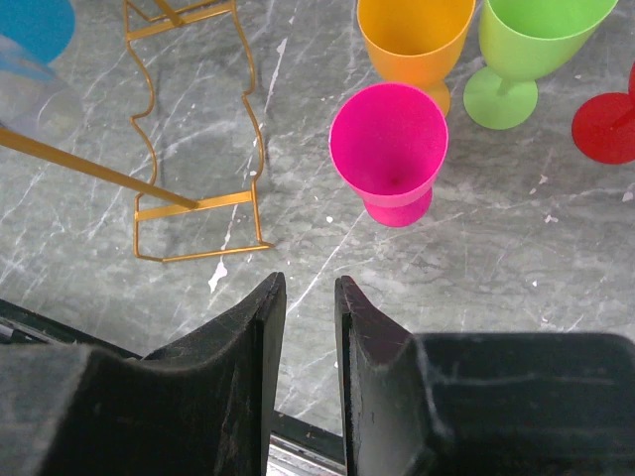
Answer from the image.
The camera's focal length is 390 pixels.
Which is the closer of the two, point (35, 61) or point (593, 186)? Point (35, 61) is nearer.
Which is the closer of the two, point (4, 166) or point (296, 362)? Point (296, 362) is nearer.
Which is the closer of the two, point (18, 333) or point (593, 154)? Point (593, 154) is nearer.
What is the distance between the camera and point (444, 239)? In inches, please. Its depth is about 16.3 inches.
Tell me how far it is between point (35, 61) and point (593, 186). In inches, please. About 20.6 inches, straight-line.
